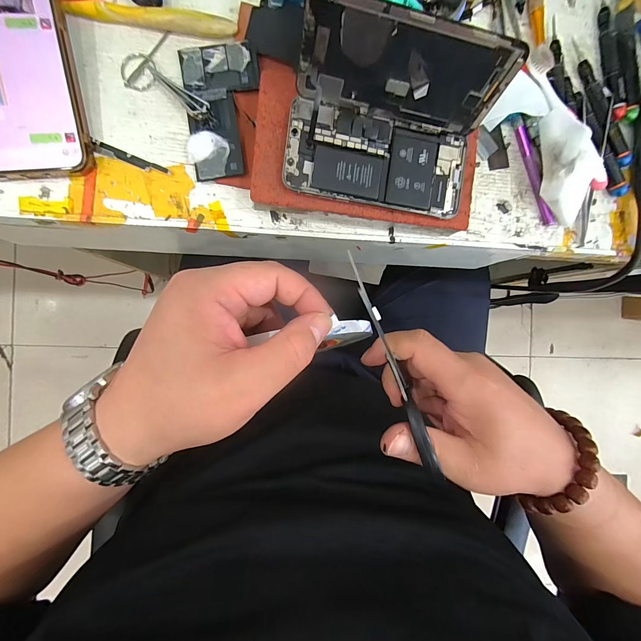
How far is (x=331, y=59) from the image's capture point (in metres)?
0.216

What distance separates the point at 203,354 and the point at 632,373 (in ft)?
5.611

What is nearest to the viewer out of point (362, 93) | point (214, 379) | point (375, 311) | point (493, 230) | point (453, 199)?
point (214, 379)

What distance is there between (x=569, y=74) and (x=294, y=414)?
0.413 meters

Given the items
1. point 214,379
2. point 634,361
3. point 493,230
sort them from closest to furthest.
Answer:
point 214,379 → point 493,230 → point 634,361

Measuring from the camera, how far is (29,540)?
0.623 ft

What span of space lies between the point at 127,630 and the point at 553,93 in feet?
1.572

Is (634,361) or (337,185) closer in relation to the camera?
(337,185)

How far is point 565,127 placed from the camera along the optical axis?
0.894ft

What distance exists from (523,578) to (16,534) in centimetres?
31.5

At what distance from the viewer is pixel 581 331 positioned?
121.3 cm

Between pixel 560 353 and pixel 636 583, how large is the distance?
3.812 feet

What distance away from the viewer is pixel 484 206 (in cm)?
30.7

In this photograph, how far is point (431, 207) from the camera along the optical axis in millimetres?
264

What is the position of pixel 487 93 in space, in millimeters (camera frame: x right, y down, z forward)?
(116, -157, 228)

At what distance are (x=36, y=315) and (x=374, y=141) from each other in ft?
3.808

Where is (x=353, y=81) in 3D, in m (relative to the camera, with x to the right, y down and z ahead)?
(0.023, -0.165, 0.229)

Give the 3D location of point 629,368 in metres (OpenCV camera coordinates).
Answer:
(1.210, 0.189, 1.267)

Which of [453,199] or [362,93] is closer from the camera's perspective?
[362,93]

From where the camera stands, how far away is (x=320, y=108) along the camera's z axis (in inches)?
9.77

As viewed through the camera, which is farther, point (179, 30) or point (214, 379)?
point (179, 30)

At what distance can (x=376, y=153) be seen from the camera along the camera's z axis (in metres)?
0.257

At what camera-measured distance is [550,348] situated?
120.2 centimetres
